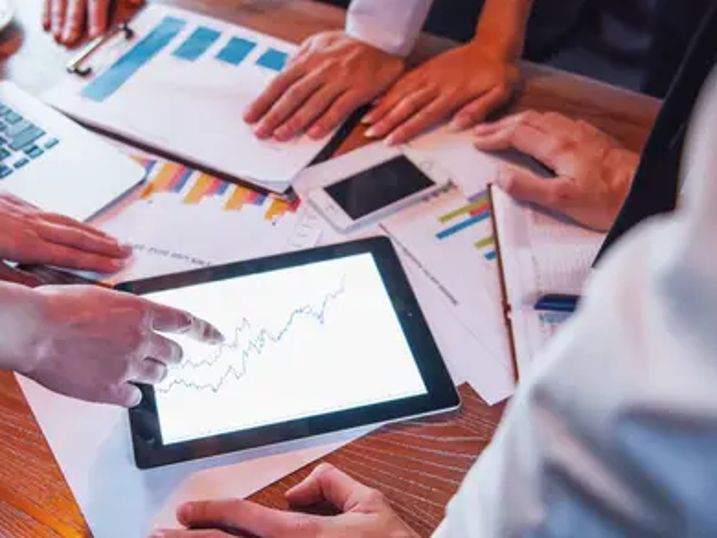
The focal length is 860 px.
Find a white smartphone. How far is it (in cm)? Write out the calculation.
Pixel: (372, 193)
Opposite edges: (317, 208), (429, 177)
Size in the image = sqrt((429 - 317)**2 + (208 - 177)**2) = 116 px
Real size ~ 10.7 cm
Depth = focal length * real size / size in the image = 860 * 10.7 / 116 = 79.3 cm
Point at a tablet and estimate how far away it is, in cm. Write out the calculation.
Pixel: (291, 355)
Opposite edges: (129, 414), (420, 318)
Size in the image = sqrt((420 - 129)**2 + (414 - 318)**2) = 306 px
Real size ~ 24.0 cm
Depth = focal length * real size / size in the image = 860 * 24.0 / 306 = 67.5 cm
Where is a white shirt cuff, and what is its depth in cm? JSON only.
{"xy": [386, 13], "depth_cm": 89.4}
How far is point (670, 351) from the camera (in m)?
0.38
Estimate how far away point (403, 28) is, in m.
0.89
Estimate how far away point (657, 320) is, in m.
0.38
